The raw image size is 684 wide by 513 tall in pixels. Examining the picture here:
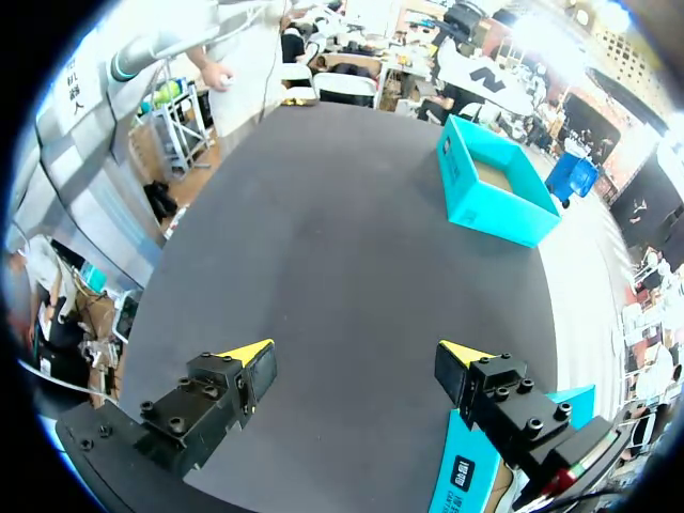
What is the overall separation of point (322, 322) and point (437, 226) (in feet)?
1.093

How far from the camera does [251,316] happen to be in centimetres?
34.5

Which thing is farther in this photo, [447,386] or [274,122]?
[274,122]

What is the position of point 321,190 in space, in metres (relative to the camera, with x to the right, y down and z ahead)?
(-0.084, -0.168, 0.502)

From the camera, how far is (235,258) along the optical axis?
393 millimetres

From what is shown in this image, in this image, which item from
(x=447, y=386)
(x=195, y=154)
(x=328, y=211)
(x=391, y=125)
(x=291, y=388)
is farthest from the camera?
(x=195, y=154)

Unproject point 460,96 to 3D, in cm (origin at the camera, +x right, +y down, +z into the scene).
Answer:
(81.3, -131.3, 127.9)

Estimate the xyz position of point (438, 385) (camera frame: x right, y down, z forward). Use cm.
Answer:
(13.9, 20.8, 32.4)

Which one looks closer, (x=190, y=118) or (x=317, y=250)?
(x=317, y=250)

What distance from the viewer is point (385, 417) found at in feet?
0.958

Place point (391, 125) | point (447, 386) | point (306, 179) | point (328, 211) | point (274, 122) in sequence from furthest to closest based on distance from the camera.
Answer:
point (391, 125) > point (274, 122) > point (306, 179) > point (328, 211) > point (447, 386)

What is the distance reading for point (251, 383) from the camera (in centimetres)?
7.9

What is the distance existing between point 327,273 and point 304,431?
27.7 cm

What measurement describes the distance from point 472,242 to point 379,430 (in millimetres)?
445

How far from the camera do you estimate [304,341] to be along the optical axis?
33.9 cm

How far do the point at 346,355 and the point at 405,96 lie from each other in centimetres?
333.8

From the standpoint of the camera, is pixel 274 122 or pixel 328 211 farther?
pixel 274 122

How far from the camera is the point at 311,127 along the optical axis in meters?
0.654

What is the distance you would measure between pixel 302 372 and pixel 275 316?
0.103 m

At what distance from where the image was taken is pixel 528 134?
2.925 metres

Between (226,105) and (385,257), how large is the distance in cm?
91.6

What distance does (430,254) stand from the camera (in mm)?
451

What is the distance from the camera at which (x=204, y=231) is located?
41.3cm
